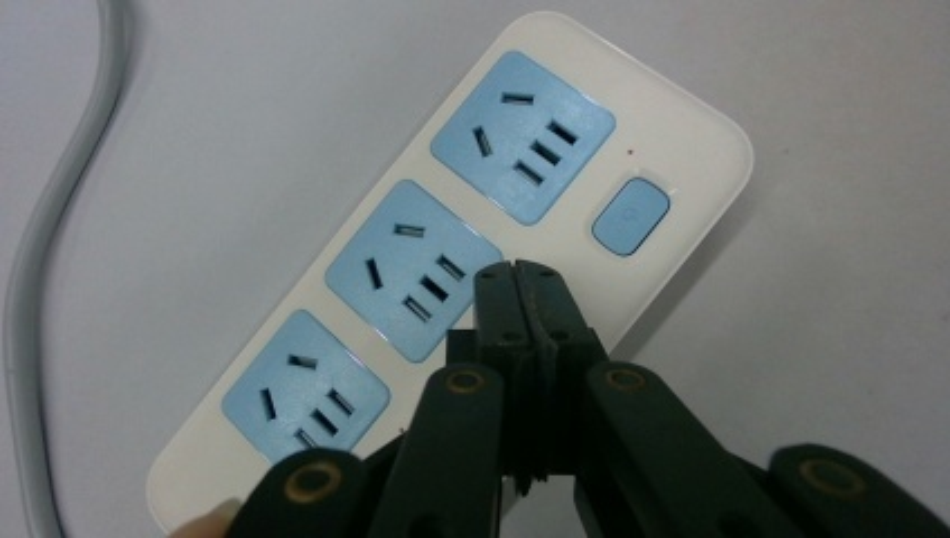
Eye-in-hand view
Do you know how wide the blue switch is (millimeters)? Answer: roughly 11 millimetres
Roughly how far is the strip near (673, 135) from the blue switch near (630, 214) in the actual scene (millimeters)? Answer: roughly 21 millimetres
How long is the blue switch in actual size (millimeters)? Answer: roughly 18 millimetres
